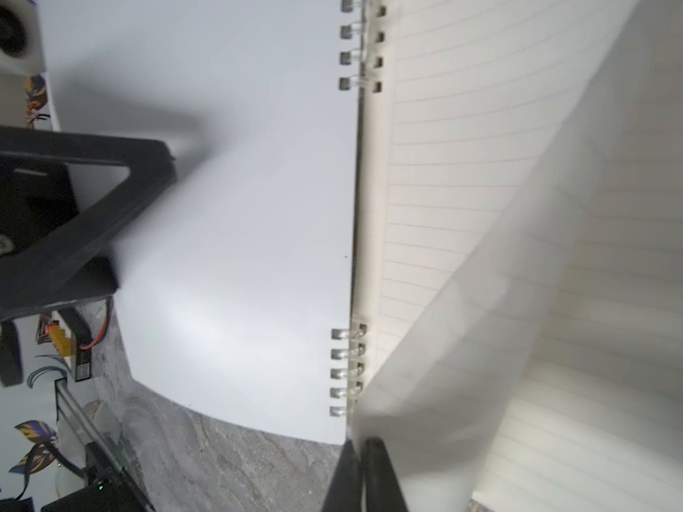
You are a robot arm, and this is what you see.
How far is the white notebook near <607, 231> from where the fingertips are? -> 10 centimetres
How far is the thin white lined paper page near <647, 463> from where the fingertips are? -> 9 centimetres
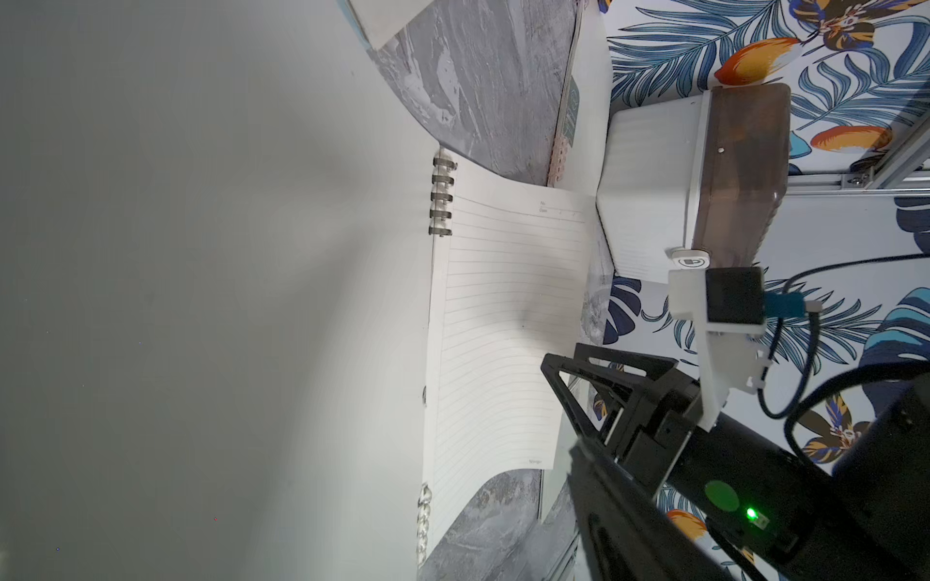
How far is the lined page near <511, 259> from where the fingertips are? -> 21 centimetres
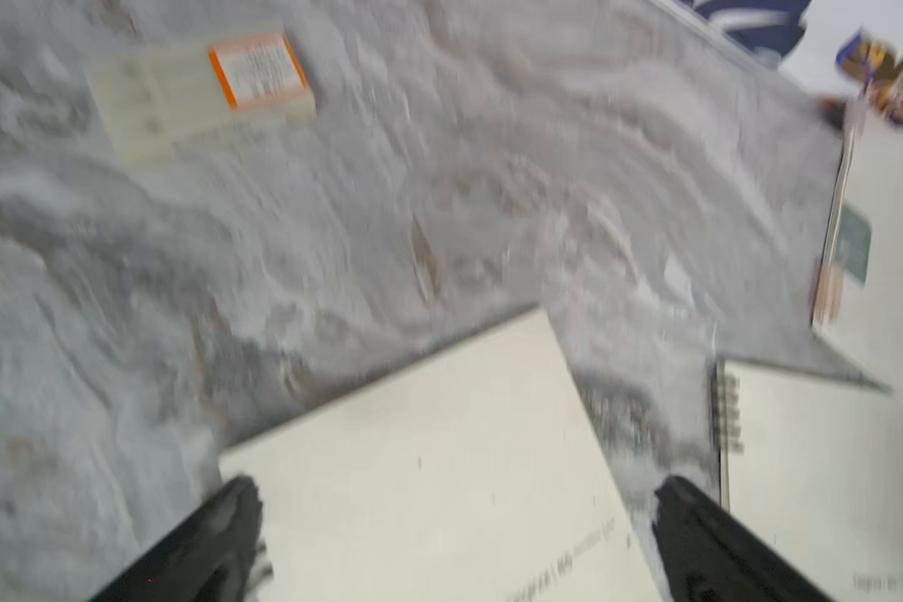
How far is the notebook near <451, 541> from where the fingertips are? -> 15 centimetres
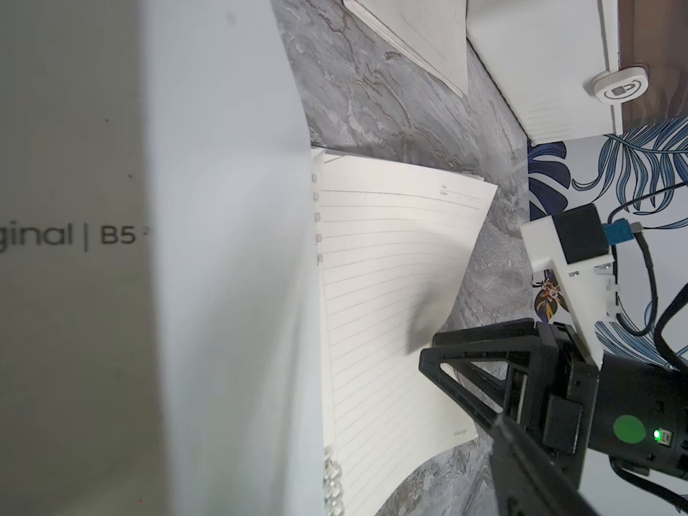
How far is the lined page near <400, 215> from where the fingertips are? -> 16 centimetres
